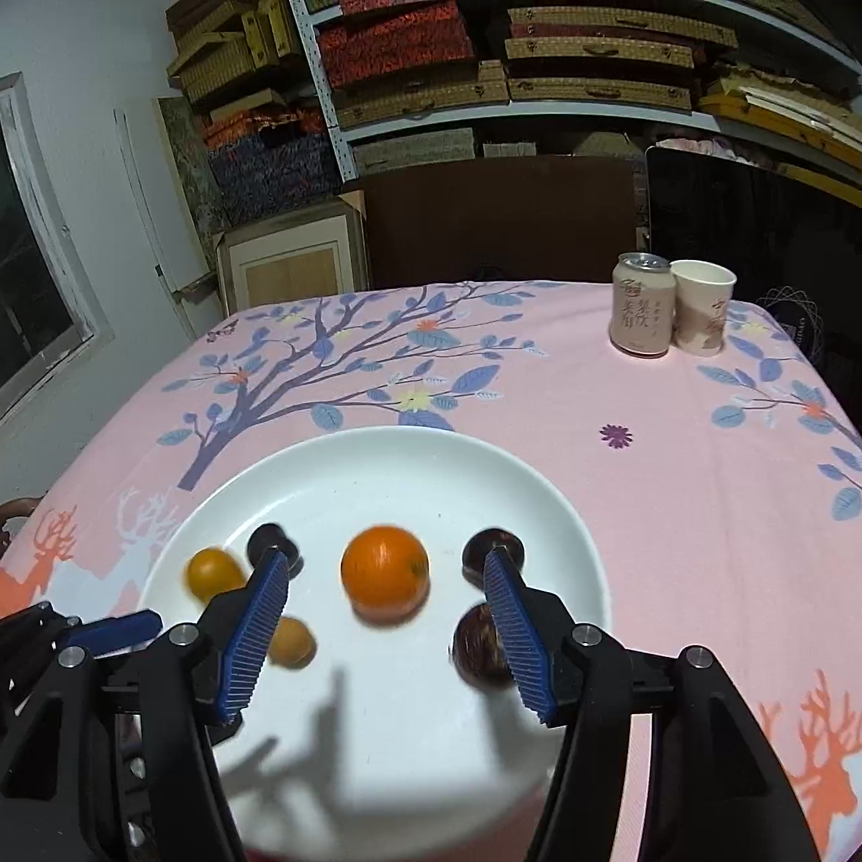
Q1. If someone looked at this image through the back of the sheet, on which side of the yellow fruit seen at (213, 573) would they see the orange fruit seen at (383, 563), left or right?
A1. left

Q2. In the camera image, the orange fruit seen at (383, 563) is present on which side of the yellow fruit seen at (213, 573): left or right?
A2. right

